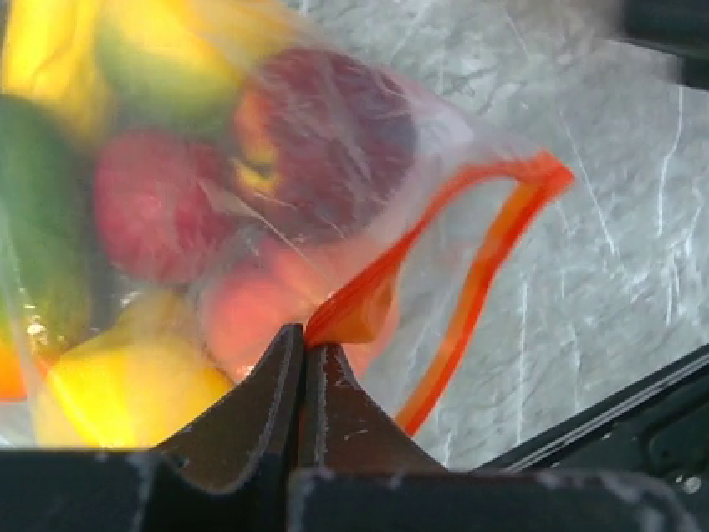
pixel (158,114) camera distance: 0.242 meters
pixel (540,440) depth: 0.378 meters
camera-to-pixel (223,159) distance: 0.243 meters
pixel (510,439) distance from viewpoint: 0.372 meters
